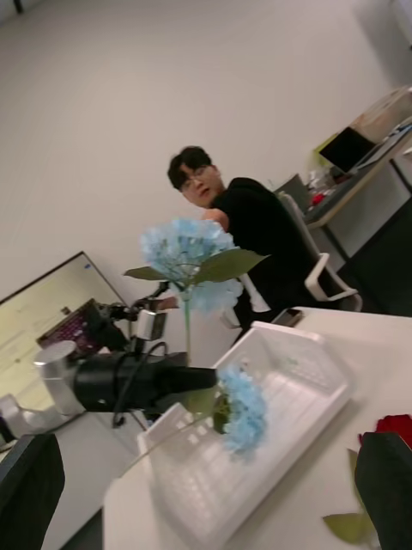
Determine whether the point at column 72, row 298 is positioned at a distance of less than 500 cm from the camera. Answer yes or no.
Yes
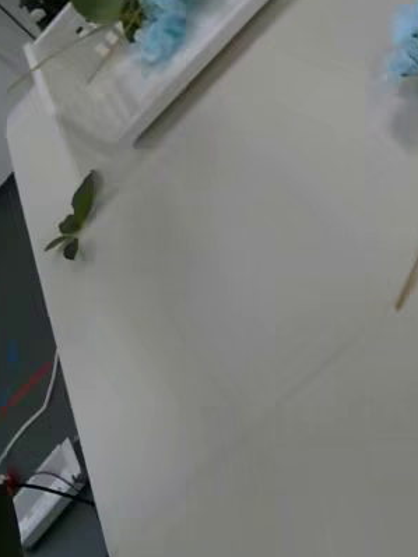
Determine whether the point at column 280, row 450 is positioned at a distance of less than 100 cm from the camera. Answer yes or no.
Yes
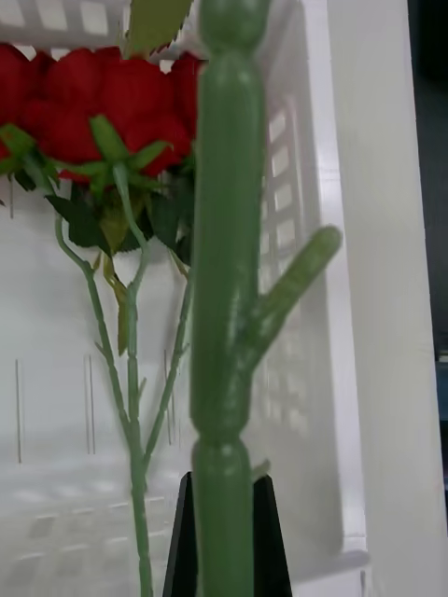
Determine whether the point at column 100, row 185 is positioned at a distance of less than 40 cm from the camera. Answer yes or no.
Yes
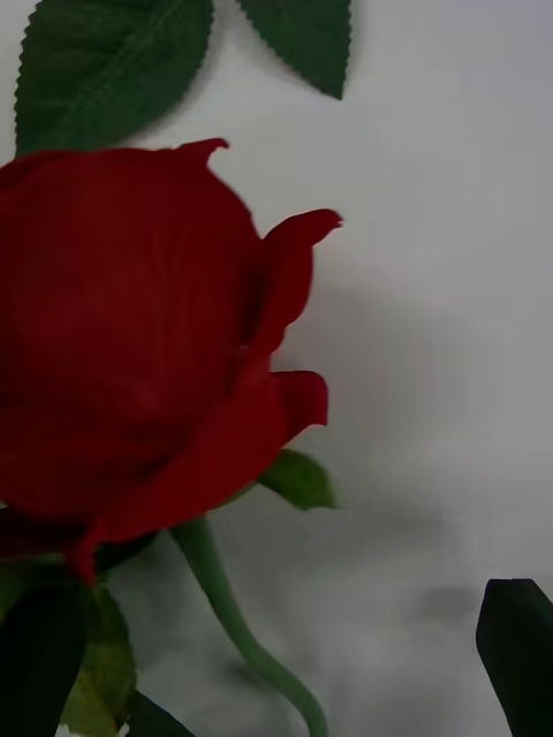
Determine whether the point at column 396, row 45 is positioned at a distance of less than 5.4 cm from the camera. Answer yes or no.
No
